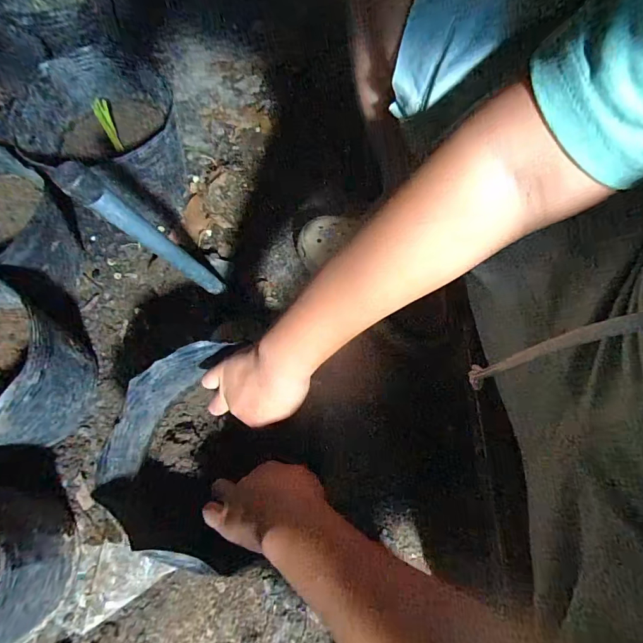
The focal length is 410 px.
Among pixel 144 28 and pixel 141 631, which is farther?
pixel 144 28

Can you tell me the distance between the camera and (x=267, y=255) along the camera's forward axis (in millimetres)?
605

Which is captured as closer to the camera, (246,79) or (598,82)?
(598,82)

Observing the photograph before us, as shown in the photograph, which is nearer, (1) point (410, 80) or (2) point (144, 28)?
(1) point (410, 80)

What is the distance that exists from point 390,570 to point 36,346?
384mm

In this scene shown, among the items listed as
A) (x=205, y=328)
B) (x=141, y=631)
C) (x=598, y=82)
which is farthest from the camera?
(x=205, y=328)

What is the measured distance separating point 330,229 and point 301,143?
219 mm

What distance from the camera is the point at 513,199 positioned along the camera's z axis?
21.0cm

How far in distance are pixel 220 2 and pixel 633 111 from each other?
2.874 feet

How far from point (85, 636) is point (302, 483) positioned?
12.85 inches

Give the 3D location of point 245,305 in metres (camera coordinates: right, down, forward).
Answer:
(-0.106, -0.023, 0.571)

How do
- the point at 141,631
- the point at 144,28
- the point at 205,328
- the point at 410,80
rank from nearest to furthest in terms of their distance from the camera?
the point at 410,80
the point at 141,631
the point at 205,328
the point at 144,28

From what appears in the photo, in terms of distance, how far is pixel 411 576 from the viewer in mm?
227

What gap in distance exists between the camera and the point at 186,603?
0.445m

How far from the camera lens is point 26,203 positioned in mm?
526

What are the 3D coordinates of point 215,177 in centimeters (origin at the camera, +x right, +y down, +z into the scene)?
(-16.4, -22.4, 63.2)

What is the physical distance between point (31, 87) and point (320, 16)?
0.546 meters

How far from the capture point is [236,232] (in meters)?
0.612

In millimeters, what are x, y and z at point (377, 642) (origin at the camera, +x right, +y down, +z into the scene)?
(27, 156, 199)

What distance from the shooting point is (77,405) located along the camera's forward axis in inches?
19.04

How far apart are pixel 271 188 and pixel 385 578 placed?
0.564 m

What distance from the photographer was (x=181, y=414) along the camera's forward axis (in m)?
0.449

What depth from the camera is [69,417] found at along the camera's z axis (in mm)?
481
